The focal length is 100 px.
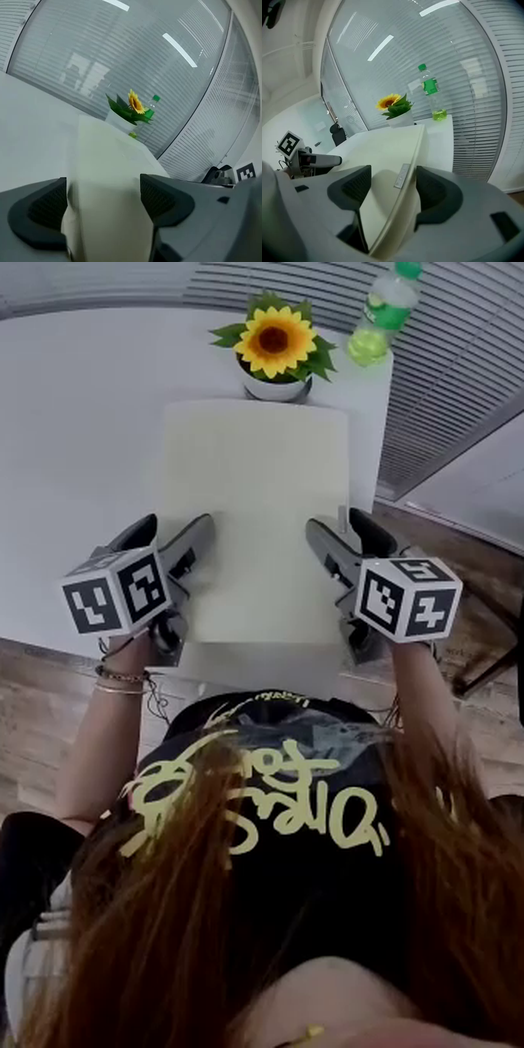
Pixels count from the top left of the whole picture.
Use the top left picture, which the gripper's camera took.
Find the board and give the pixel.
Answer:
(104, 174)

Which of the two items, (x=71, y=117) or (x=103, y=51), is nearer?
(x=71, y=117)

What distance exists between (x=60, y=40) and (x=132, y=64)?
351mm

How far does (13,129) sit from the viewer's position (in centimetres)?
11.3

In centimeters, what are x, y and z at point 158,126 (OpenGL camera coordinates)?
(16.3, 2.8, -60.5)

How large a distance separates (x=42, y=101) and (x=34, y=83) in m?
0.18

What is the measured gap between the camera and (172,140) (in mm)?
666

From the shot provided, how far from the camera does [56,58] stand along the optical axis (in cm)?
28.5

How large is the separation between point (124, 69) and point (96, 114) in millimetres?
255

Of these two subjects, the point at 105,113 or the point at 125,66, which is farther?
the point at 105,113

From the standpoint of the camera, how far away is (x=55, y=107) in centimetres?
28.2

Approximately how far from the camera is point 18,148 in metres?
0.10

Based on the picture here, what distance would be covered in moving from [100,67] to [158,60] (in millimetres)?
288

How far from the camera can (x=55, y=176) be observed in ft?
0.42

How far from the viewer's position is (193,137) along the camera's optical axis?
0.73 m

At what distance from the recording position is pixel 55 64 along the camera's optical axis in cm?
29.4

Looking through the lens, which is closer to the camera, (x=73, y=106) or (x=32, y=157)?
(x=32, y=157)

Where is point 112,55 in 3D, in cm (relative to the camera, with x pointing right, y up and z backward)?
(-6.4, 33.7, -36.3)
